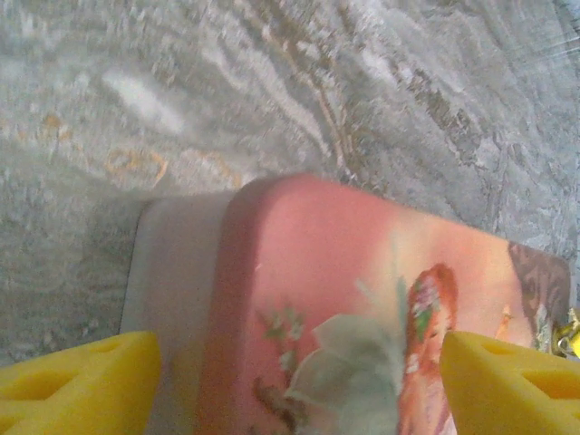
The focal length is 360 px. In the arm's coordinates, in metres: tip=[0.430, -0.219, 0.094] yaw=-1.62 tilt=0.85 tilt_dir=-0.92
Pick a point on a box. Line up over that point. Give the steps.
Box: pixel (343, 264)
Spot straight below the gripper: (299, 351)
Error right in the image ≈ 0.001 m
Error up in the image ≈ 0.024 m
Image right, in the arm's axes = (cos(yaw), sin(yaw)) = (cos(-1.62), sin(-1.62)) = (-0.049, -0.999)
Image up, in the arm's axes = (-sin(yaw), cos(yaw)) = (0.999, -0.049)
Move = error right × image right + error up × image up = 0.001 × (-0.049, -0.999) + 0.024 × (0.999, -0.049) = (0.024, -0.002) m
Goal = tip + move = (0.430, -0.219) + (0.024, -0.002) = (0.454, -0.221) m
Distance to move = √(0.024² + (-0.002)²) = 0.024 m
Lined up before moving (within 0.02 m)? 0.024 ≥ 0.02, so no
